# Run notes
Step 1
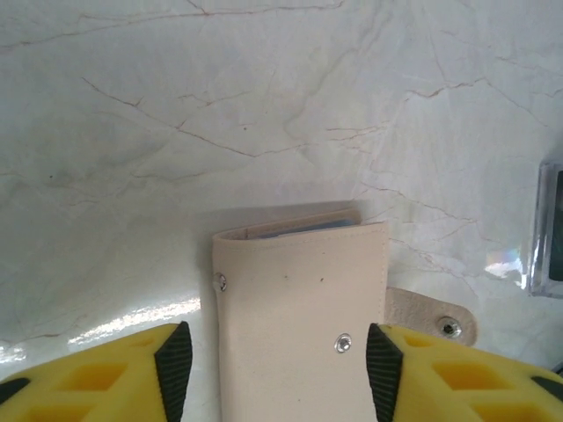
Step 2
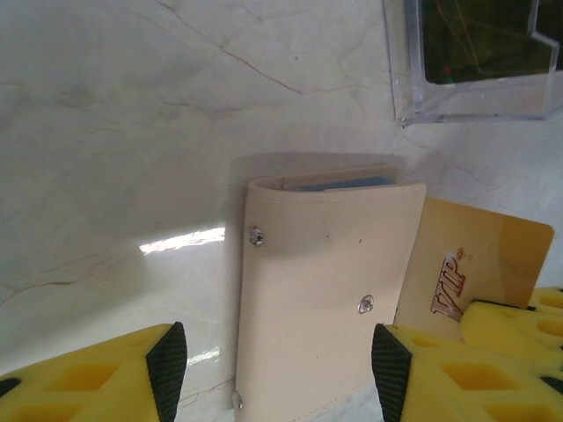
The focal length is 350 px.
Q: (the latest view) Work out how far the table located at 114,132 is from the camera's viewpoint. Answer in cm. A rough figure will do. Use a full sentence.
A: The camera is separated from the table located at 114,132 by 9 centimeters.
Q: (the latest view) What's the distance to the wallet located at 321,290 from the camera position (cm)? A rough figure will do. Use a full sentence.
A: Relative to the camera, the wallet located at 321,290 sits at a depth of 13 centimeters.
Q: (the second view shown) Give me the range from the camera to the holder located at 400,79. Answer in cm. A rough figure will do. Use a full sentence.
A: The holder located at 400,79 has a depth from the camera of 13 centimeters.
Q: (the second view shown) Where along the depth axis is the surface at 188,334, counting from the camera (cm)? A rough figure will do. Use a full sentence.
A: The surface at 188,334 sits 12 centimeters from the camera.
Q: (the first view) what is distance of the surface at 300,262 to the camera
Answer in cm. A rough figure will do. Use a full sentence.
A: The scene depth at the surface at 300,262 is 13 centimeters.
